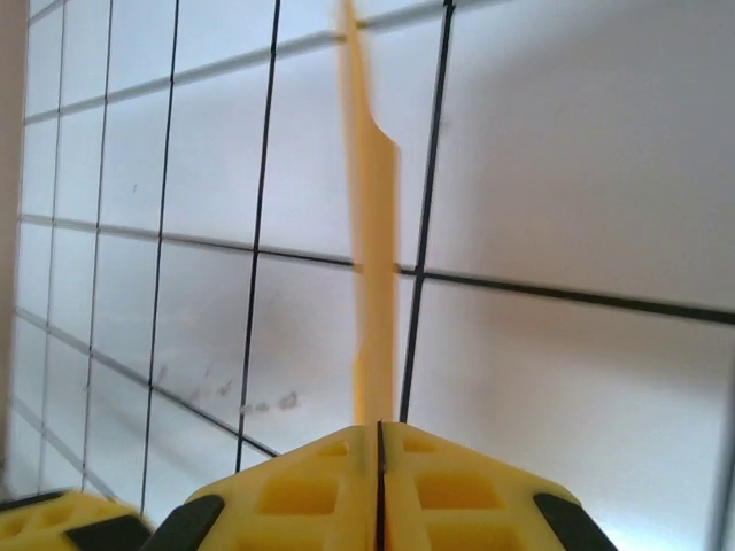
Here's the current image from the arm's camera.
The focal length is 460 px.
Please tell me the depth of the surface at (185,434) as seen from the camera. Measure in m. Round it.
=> 0.28 m.
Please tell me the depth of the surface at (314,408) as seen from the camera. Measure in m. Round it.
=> 0.21 m.
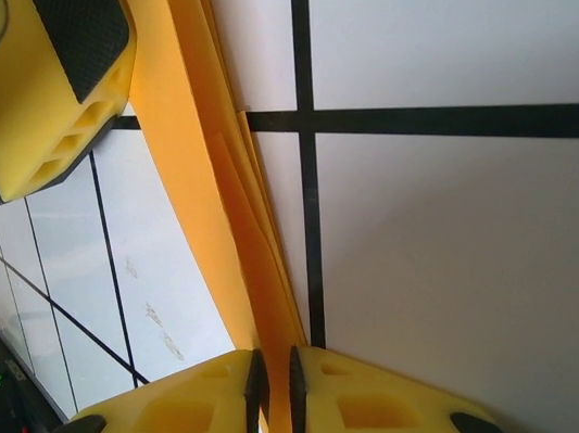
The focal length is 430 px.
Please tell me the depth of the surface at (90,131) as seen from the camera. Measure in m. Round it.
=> 0.12 m.
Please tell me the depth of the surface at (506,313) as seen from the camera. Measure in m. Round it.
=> 0.06 m.
